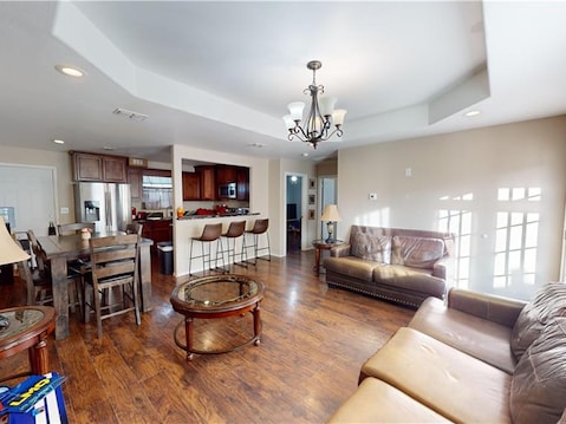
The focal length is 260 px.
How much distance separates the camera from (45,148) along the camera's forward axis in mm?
4395

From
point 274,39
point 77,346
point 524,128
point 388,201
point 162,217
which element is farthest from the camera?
point 162,217

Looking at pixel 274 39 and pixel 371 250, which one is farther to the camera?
pixel 371 250

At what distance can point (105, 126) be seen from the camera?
311 centimetres

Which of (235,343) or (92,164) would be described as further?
(92,164)

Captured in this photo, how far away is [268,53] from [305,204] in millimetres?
4526

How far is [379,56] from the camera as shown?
2212mm

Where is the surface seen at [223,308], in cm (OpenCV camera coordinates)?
(-48, 78, 209)

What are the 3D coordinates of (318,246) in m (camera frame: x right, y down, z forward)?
(0.60, 0.59, 4.54)

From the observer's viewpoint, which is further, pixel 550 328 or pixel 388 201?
pixel 388 201

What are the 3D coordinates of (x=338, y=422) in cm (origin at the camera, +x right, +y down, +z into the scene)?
(23, 87, 109)

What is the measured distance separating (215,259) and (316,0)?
440 centimetres

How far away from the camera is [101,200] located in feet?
16.4

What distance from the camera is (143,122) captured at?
295cm

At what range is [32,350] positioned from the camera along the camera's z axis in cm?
161

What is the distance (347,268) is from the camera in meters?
3.69

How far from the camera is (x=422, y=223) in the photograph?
163 inches

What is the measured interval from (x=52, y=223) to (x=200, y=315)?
4387 mm

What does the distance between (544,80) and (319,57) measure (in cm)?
177

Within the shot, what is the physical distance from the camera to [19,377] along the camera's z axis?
175 cm

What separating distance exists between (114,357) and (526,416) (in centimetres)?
267

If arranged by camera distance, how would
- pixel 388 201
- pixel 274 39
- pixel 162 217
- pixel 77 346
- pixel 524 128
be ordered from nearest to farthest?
pixel 274 39, pixel 77 346, pixel 524 128, pixel 388 201, pixel 162 217

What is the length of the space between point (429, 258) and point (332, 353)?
2.08 m
